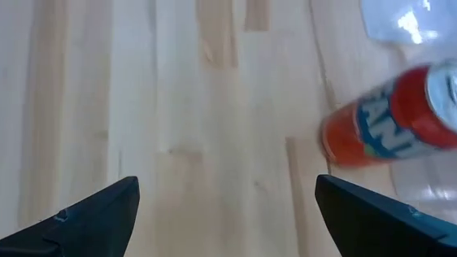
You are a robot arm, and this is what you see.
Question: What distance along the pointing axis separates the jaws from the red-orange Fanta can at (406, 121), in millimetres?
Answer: 78 millimetres

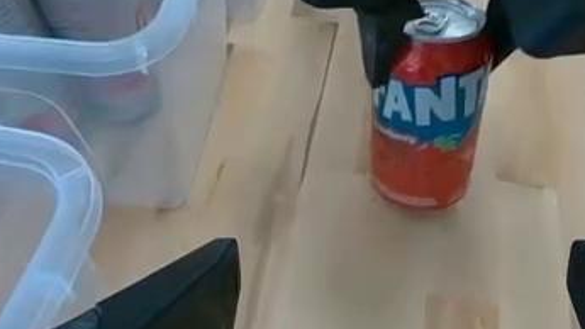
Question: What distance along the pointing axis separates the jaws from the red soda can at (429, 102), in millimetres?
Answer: 184 millimetres

